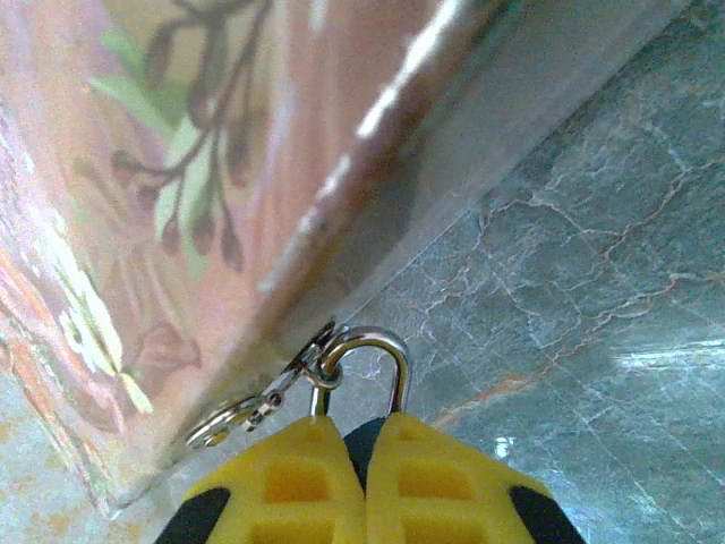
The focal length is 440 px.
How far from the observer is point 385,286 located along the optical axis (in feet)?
0.477

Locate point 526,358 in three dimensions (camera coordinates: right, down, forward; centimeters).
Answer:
(4.5, 2.5, 12.4)

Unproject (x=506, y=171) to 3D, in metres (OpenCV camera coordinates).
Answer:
(0.033, -0.023, 0.106)

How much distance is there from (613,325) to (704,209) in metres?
0.033

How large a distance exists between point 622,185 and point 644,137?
1.0 centimetres

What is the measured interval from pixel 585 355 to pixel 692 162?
5.2 cm

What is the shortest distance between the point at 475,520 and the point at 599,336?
0.224ft

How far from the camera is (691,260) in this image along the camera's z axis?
0.090 meters

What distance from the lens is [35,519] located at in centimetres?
54.8

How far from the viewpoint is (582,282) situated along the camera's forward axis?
0.347 ft

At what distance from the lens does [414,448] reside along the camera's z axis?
0.244ft

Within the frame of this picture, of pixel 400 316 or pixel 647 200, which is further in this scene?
pixel 400 316

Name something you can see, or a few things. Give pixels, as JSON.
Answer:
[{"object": "padlock", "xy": [368, 333]}]

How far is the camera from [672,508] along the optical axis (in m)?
0.115

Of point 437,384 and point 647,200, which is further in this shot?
point 437,384

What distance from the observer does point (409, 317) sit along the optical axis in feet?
0.479

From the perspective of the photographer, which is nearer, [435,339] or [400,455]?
[400,455]

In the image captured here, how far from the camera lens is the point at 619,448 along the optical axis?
0.117 m
